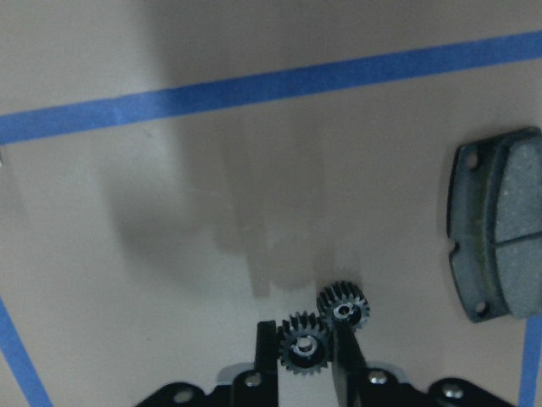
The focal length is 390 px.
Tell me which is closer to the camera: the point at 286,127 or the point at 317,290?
the point at 286,127

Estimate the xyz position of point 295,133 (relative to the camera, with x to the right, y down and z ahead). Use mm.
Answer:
(8, -28, 152)

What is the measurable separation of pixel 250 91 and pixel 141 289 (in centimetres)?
9.4

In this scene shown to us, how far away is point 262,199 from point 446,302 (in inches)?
4.09

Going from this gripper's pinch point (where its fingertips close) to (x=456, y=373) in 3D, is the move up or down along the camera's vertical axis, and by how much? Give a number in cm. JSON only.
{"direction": "down", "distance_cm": 3.1}

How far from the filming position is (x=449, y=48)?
0.484 ft

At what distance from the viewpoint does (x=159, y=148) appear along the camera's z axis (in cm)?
14.8

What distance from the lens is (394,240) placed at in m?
0.17

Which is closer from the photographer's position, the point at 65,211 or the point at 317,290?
the point at 65,211

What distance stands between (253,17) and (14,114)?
91 mm

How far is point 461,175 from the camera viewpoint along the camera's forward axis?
16.2 cm

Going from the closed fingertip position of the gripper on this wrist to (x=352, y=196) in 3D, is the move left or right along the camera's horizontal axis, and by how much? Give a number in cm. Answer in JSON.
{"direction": "right", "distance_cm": 2.1}

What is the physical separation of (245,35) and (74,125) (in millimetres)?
69

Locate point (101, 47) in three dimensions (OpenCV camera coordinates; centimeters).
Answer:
(-5.9, -5.4, 13.4)

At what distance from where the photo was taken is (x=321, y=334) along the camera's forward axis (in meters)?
0.15

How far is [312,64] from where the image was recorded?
0.14m

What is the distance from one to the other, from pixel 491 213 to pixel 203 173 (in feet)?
0.39

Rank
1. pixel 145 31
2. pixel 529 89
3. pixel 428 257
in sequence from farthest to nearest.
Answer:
pixel 428 257 → pixel 529 89 → pixel 145 31

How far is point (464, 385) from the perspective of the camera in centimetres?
10.5

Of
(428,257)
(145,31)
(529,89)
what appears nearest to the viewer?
(145,31)

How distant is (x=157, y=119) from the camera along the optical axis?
144mm

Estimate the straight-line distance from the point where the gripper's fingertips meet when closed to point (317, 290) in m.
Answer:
0.03

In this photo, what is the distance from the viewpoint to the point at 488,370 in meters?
0.21

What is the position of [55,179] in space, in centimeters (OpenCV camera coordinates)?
(-8.2, -1.0, 14.7)

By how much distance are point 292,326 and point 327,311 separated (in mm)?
27

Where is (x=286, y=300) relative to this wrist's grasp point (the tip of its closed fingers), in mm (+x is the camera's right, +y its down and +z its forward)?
(-6, -14, 17)
